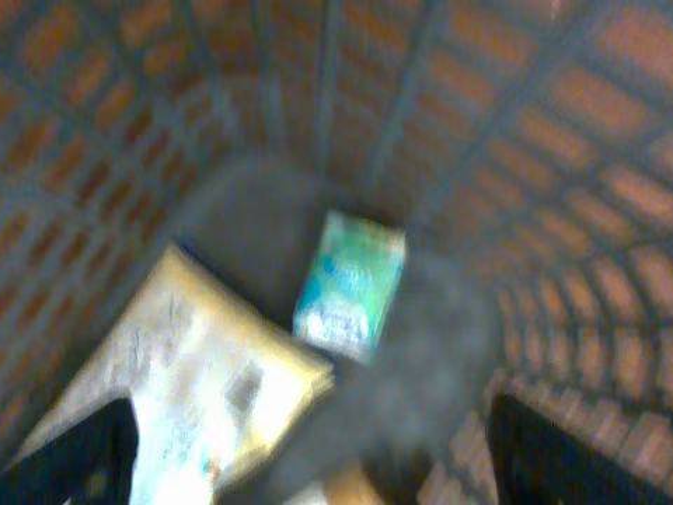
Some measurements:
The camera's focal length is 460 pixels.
Q: how far r the fingers from the teal packet seen at 359,258
(Unit: meters) Roughly is fine. Just the number.
A: 0.21
